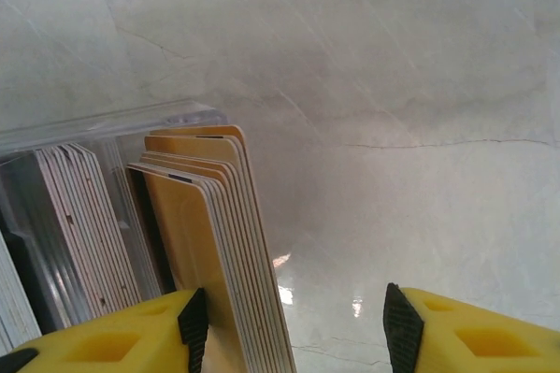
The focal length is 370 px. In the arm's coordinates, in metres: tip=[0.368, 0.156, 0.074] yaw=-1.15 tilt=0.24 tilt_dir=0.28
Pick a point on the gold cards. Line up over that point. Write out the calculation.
Gold cards: at (206, 253)
Where the gripper would land: (295, 308)
Gap right in the image ≈ -0.021 m
Gap up in the image ≈ 0.017 m
Image right, in the arm's axes = (cos(yaw), sin(yaw)) = (cos(-1.15), sin(-1.15)) = (0.408, -0.913)
Image up, in the arm's axes = (-sin(yaw), cos(yaw)) = (0.913, 0.408)
Move = gap right × image right + gap up × image up = -0.021 × (0.408, -0.913) + 0.017 × (0.913, 0.408) = (0.007, 0.026) m
Target = tip + move = (0.368, 0.156) + (0.007, 0.026) = (0.375, 0.182) m
Distance to move = √(0.007² + 0.026²) = 0.027 m
Lined up to begin with (within 0.02 m)? 0.027 ≥ 0.02, so no
